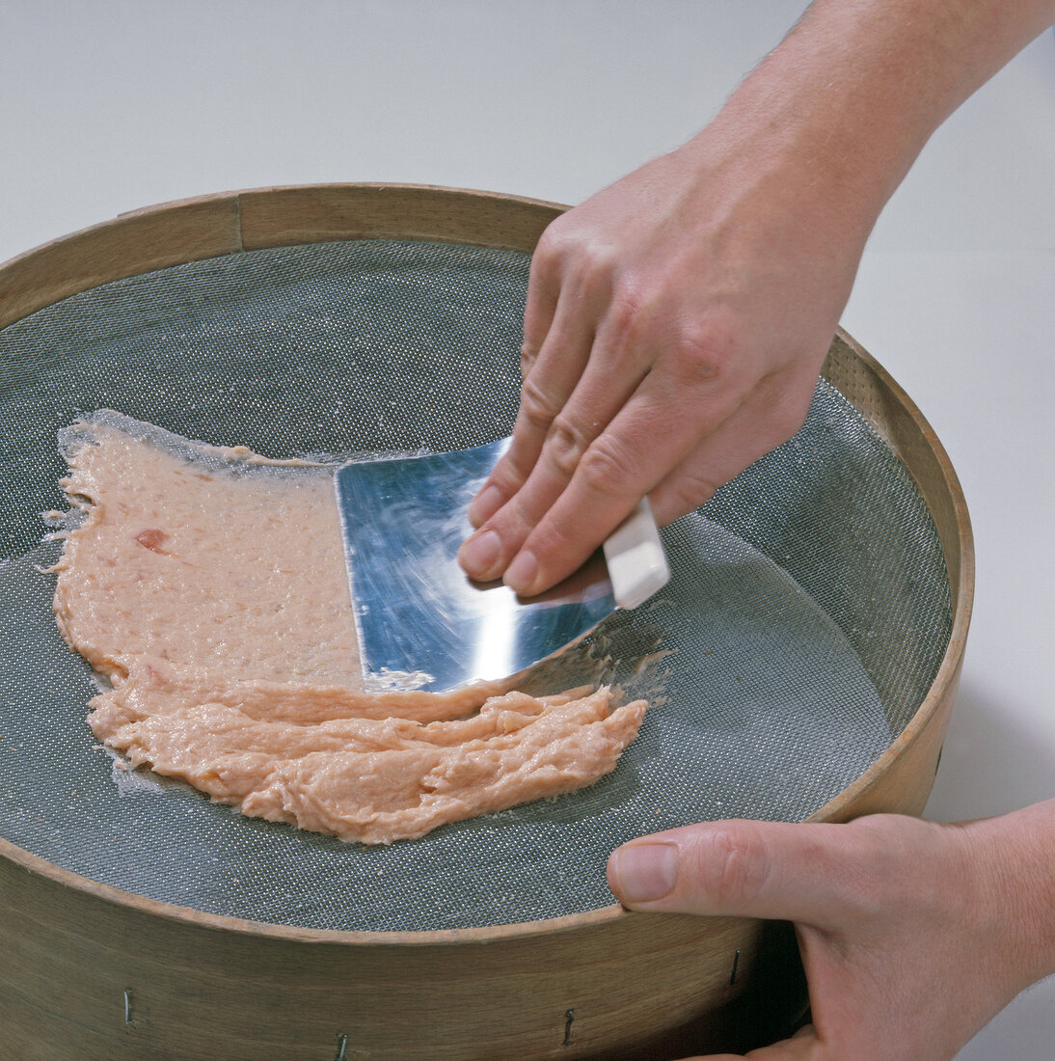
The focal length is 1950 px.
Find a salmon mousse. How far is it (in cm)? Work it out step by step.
Pixel: (279, 653)
Opposite edges: (63, 487), (525, 802)
Apparent size = √((525 - 63)² + (802 - 487)²) = 559 px
Real size ≈ 18.7 cm
Depth = focal length · real size / apparent size = 1950 · 18.7 / 559 = 65.2 cm
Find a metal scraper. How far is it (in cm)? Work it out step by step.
Pixel: (453, 604)
Opposite edges: (344, 550), (635, 607)
Apparent size = √((635 - 344)² + (607 - 550)²) = 297 px
Real size ≈ 10.2 cm
Depth = focal length · real size / apparent size = 1950 · 10.2 / 297 = 67.0 cm
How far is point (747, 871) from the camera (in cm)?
53.0
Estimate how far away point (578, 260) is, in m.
0.61
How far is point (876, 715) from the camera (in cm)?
66.8
